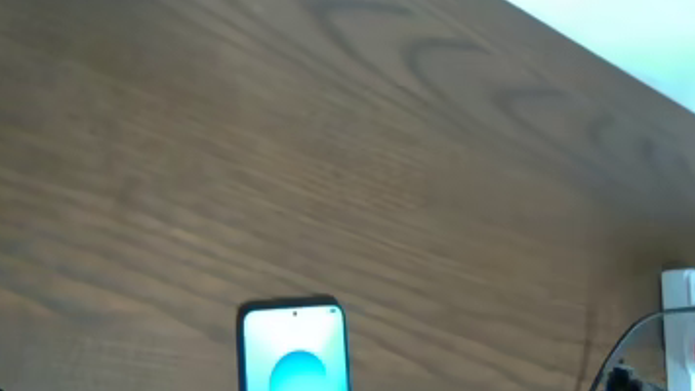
measured depth of the spot at pixel (596, 374): 57.5cm
the spot at pixel (161, 350) camera range: 35.1cm
the spot at pixel (492, 145) vs the spot at pixel (55, 276) closest: the spot at pixel (55, 276)
larger camera distance the spot at pixel (0, 251) or the spot at pixel (615, 272): the spot at pixel (615, 272)
the spot at pixel (174, 141) camera range: 37.9cm
